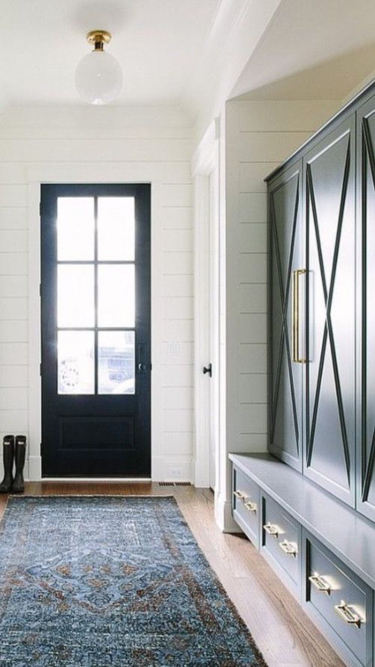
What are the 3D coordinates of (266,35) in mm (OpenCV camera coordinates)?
(335, -1261, 3129)

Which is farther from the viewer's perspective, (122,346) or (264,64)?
(122,346)

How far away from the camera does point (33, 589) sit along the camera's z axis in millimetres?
3111

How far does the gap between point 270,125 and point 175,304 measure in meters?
1.75

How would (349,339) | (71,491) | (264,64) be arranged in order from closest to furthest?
(349,339)
(264,64)
(71,491)

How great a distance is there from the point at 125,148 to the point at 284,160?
1.75 metres

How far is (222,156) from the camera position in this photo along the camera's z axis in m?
4.13

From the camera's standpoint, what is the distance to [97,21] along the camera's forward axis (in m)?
3.82

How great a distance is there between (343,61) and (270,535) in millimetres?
2201

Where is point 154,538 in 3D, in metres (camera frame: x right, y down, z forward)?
(-0.17, 1.08, 3.89)

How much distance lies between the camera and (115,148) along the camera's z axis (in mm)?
5391

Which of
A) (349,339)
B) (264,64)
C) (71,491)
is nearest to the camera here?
(349,339)

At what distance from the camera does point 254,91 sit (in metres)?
3.87

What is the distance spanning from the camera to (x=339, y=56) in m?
3.43

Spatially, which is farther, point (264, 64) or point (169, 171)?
point (169, 171)

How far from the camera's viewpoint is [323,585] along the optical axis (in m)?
2.32

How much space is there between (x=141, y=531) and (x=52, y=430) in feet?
5.33

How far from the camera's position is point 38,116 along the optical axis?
534 cm

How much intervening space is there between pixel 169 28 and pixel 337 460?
2.45m

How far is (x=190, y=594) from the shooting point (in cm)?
305

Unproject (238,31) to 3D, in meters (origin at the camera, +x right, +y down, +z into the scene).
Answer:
(0.25, -1.50, 3.67)

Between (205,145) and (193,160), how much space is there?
22.5 inches

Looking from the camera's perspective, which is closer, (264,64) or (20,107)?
(264,64)
